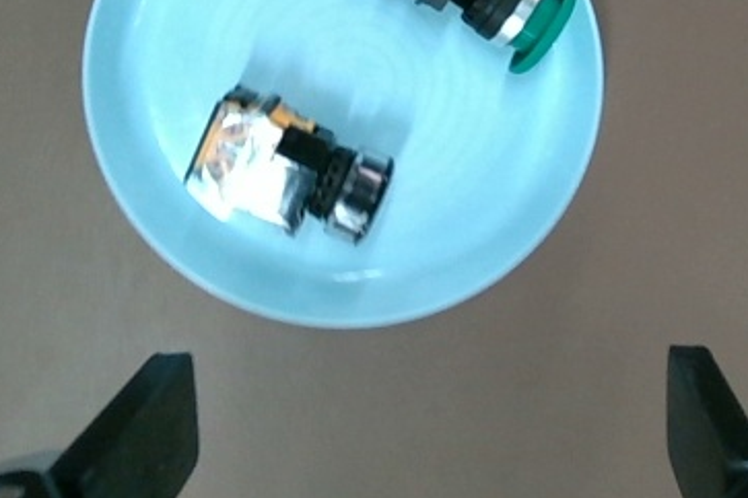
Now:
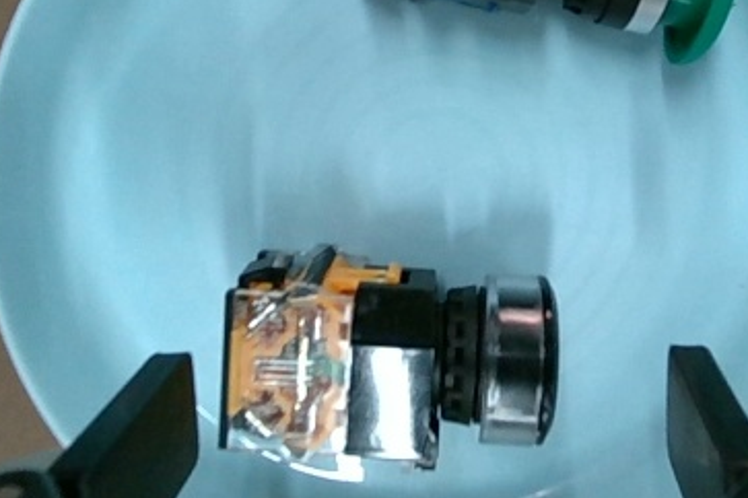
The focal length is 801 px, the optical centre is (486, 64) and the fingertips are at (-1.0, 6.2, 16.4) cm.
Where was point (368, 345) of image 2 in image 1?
[283, 157]
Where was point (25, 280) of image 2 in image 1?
[102, 55]
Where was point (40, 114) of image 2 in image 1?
out of view
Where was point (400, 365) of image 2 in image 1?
[296, 174]
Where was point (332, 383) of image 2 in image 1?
[255, 170]
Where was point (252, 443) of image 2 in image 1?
[200, 186]
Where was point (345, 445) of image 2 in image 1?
[250, 206]
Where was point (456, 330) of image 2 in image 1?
[333, 168]
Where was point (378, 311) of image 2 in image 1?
[294, 142]
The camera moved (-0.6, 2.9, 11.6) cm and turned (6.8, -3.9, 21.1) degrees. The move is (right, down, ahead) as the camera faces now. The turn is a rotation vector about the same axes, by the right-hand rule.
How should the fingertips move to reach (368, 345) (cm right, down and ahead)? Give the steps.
Match in image 1: (283, 157)
Lens distortion: small
With the camera's turn undone = (283, 157) rotated by (-6.8, 3.9, -21.1) degrees = (399, 310)
Shift in y = 310 - 345 = -35 px
Pixels from centre = 310 - 64 = 246 px
Depth = (focal length * move down - pixels from centre * move ahead) / shift = (801 * 2.9 - 246 * 11.6) / (-35) = (2322.9 - 2853.6) / (-35) = -530.7 / (-35) = 15.2 cm
Right of the camera = (x - centre x) * depth / focal length = (368 - 486) * 15.2 / 801 = -2.2 cm
Down from the camera = (y - centre y) * depth / focal length = (345 - 64) * 15.2 / 801 = 5.3 cm
From the fingertips = (right, down, depth) - fingertips = (-2.2, 5.3, 15.2) - (-1.0, 6.2, 16.4) = (-1.2, -0.9, -1.2) cm
Between the fingers? maybe
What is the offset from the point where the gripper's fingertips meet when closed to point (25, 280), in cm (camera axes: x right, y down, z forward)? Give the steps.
Match in image 1: (102, 55)
Lens distortion: small
With the camera's turn undone = (102, 55) rotated by (-6.8, 3.9, -21.1) degrees = (200, 275)
Shift in x = 200 - 25 = 175 px
Pixels from centre = 200 - 486 = -286 px
Depth = (focal length * move right - pixels from centre * move ahead) / shift = (801 * (-0.6) - (-286) * 11.6) / 175 = (-480.6 - (-3317.6)) / 175 = 2837 / 175 = 16.2 cm
Right of the camera = (x - centre x) * depth / focal length = (25 - 486) * 16.2 / 801 = -9.3 cm
Down from the camera = (y - centre y) * depth / focal length = (280 - 64) * 16.2 / 801 = 4.4 cm
From the fingertips = (right, down, depth) - fingertips = (-9.3, 4.4, 16.2) - (-1.0, 6.2, 16.4) = (-8.3, -1.8, -0.2) cm
Between the fingers? no
